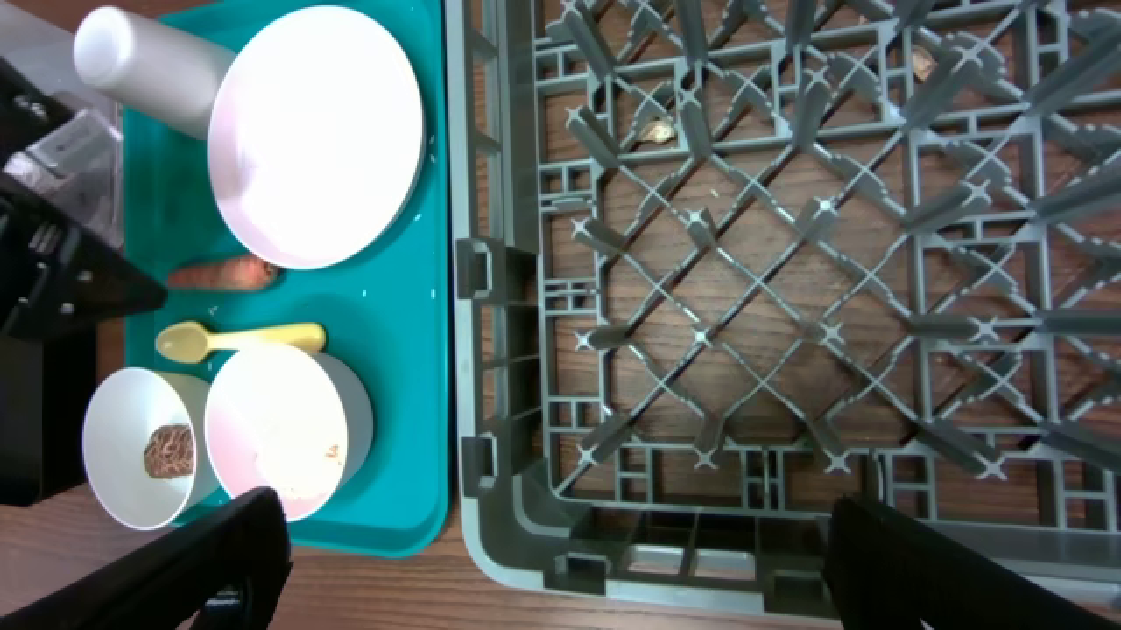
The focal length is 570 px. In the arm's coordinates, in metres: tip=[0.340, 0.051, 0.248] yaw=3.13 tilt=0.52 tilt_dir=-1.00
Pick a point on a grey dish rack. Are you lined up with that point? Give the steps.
Grey dish rack: at (703, 263)
Where the gripper would land: (685, 372)
Gap right in the picture ≈ 0.009 m
Gap up in the picture ≈ 0.064 m
Picture right, in the arm's axes = (cos(yaw), sin(yaw)) = (cos(3.13), sin(3.13)) = (-1.000, 0.012)
Picture up, in the arm's axes = (-sin(yaw), cos(yaw)) = (-0.012, -1.000)
Move = gap right * picture right + gap up * picture up = 0.009 * (-1.000, 0.012) + 0.064 * (-0.012, -1.000) = (-0.010, -0.064) m
Goal = tip + move = (0.340, 0.051) + (-0.010, -0.064) = (0.330, -0.013) m
Length of the move = sqrt((-0.010)^2 + (-0.064)^2) = 0.065 m
Lined up (within 0.02 m)? 0.065 >= 0.02, so no
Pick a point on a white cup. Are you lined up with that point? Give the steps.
White cup: at (149, 63)
Where the gripper would land: (685, 372)
Gap right in the picture ≈ -0.349 m
Gap up in the picture ≈ 0.201 m
Picture right, in the arm's axes = (cos(yaw), sin(yaw)) = (cos(3.13), sin(3.13)) = (-1.000, 0.012)
Picture up, in the arm's axes = (-sin(yaw), cos(yaw)) = (-0.012, -1.000)
Move = gap right * picture right + gap up * picture up = -0.349 * (-1.000, 0.012) + 0.201 * (-0.012, -1.000) = (0.347, -0.205) m
Goal = tip + move = (0.340, 0.051) + (0.347, -0.205) = (0.687, -0.154) m
Length of the move = sqrt(0.347^2 + (-0.205)^2) = 0.403 m
Lined up (within 0.02 m)? 0.403 >= 0.02, so no
